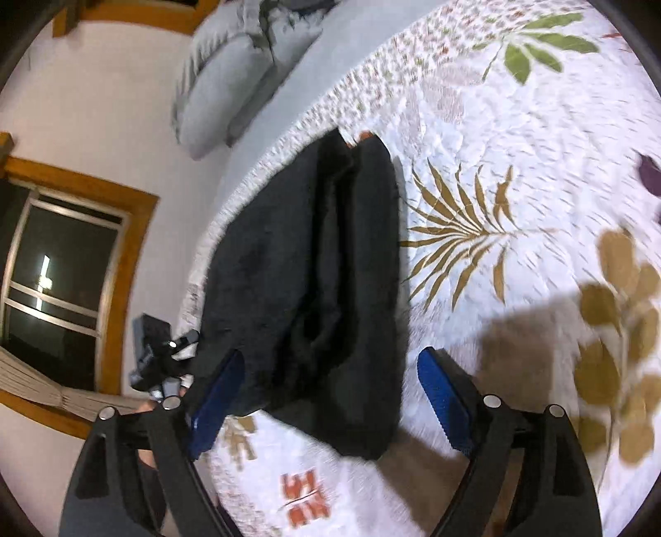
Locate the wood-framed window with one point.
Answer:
[66, 281]

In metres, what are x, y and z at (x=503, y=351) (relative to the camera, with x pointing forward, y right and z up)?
(0.098, 0.084, -0.034)

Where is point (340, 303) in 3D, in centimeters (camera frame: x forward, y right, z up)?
(17.4, 0.7, -1.5)

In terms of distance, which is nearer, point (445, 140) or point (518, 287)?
point (518, 287)

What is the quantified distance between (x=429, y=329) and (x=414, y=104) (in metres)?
0.208

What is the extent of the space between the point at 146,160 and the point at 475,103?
194.0 cm

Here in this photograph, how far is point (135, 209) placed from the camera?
1.243m

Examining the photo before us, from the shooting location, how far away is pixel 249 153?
0.716 metres

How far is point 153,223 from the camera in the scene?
131.7 centimetres

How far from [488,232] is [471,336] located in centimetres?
5.8

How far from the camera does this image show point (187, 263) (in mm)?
1448

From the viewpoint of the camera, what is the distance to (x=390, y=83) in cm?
23.2

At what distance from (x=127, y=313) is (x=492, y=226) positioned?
66.38 inches

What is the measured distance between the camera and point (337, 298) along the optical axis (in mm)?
175

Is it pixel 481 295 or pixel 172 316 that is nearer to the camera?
pixel 481 295

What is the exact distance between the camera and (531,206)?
0.097 meters

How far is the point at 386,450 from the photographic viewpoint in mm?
134

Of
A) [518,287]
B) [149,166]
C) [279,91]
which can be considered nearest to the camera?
[518,287]
